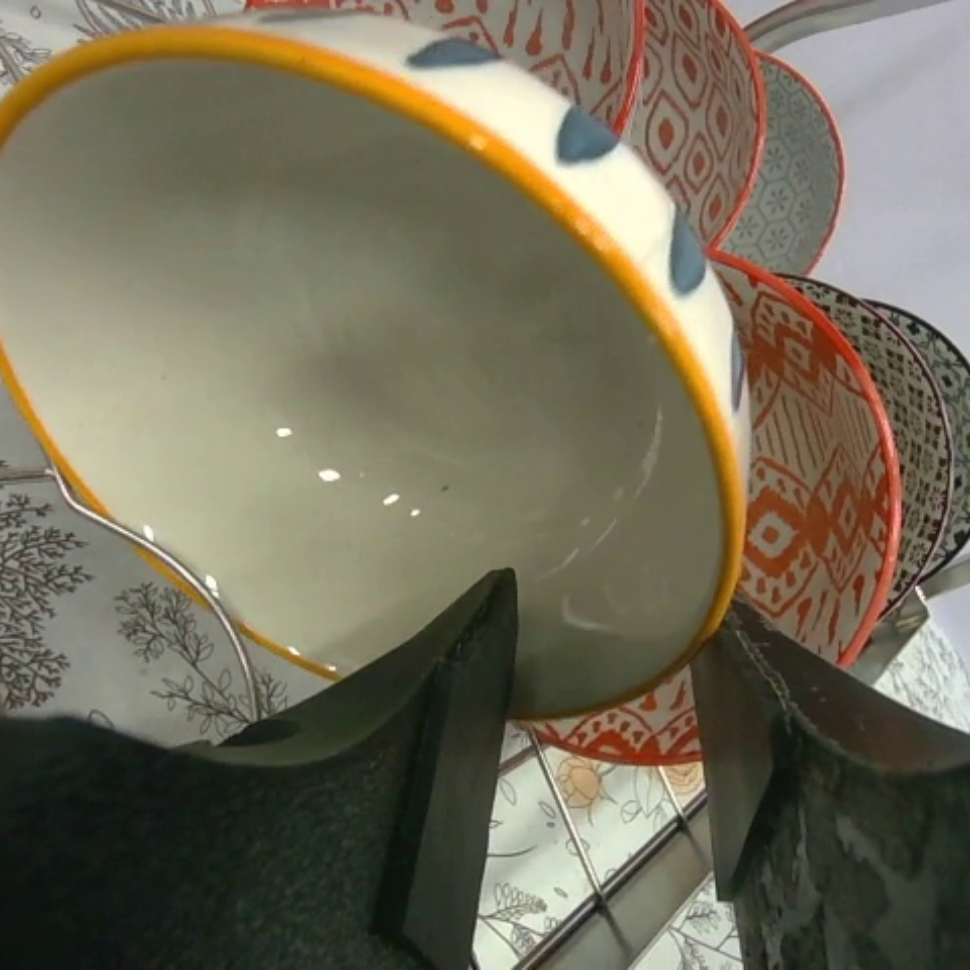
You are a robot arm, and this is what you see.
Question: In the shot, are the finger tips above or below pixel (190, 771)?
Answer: above

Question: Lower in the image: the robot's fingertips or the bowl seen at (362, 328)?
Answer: the robot's fingertips

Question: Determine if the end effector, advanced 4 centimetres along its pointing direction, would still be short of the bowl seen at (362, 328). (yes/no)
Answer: no

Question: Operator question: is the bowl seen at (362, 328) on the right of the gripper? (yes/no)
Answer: no

